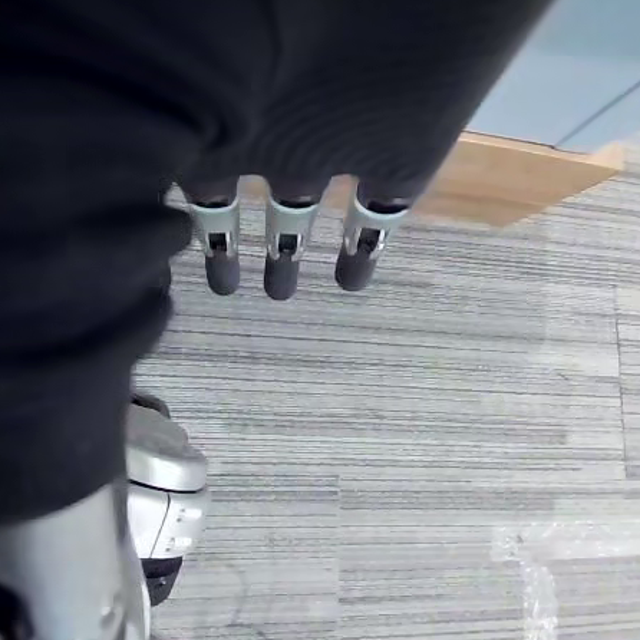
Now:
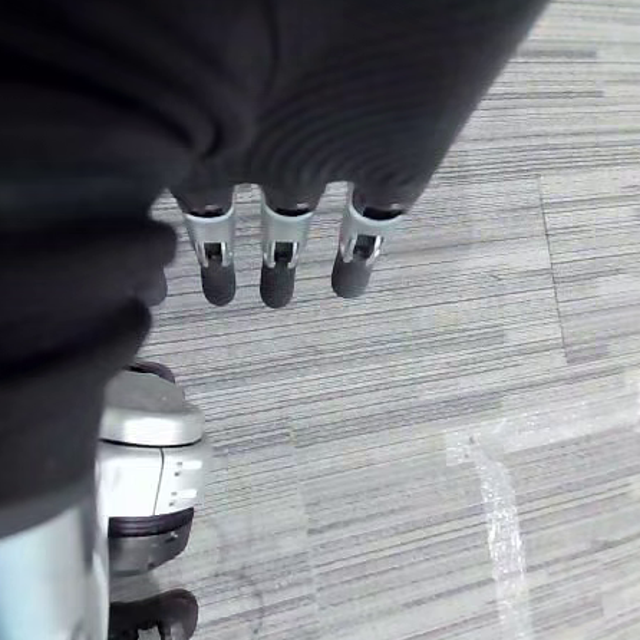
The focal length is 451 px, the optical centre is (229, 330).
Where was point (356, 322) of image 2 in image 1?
[420, 394]
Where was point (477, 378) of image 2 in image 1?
[533, 474]
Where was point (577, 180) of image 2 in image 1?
out of view
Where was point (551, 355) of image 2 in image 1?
[611, 465]
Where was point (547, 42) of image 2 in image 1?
[637, 165]
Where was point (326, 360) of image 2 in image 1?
[383, 426]
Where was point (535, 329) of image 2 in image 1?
[598, 436]
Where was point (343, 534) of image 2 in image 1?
[375, 610]
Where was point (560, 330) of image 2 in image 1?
[622, 442]
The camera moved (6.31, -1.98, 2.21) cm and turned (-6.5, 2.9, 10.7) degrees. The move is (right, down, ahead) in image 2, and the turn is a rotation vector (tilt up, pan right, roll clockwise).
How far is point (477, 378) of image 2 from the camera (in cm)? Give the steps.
Match in image 1: (533, 474)
Lens distortion: small
Corrected for the turn = (533, 474) rotated by (6.5, -2.9, -10.7) degrees = (510, 363)
Parallax in x = 510 − 477 = 33 px
Pixels from centre = 510 − 229 = 281 px
Depth = (focal length × move right − pixels from centre × move ahead) / parallax = (451 × 6.31 − 281 × 2.21) / 33 = (2845.81 − 621.01) / 33 = 2224.8 / 33 = 67.4 cm
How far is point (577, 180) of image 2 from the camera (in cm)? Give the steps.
Match in image 1: out of view, so can't triangulate
Depth by eye ≈ 71.9 cm
